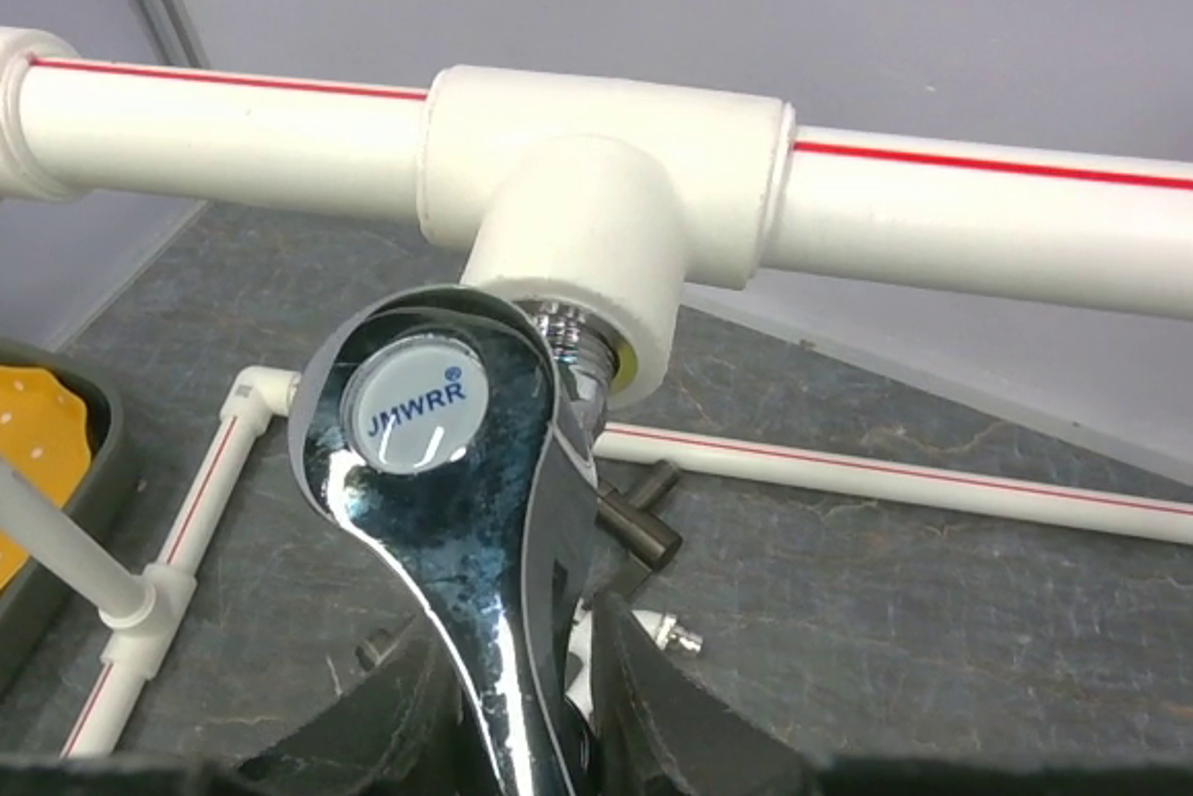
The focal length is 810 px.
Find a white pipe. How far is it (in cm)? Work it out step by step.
Location: (1095, 231)
Edges: (983, 293), (999, 147)
Span in pixels = sqrt((999 - 983)^2 + (293 - 147)^2) = 147 px
Physical span: about 2.4 cm
Depth = focal length * physical span / span in pixels = 810 * 2.4 / 147 = 13.2 cm
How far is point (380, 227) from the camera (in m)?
0.697
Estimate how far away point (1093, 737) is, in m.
0.459
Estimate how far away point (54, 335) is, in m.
0.715
